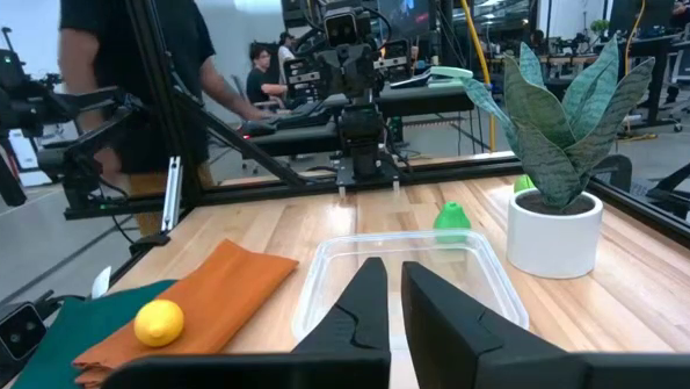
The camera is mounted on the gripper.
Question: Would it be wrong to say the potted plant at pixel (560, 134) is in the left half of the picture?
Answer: yes

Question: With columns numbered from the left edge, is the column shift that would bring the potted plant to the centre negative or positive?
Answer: negative

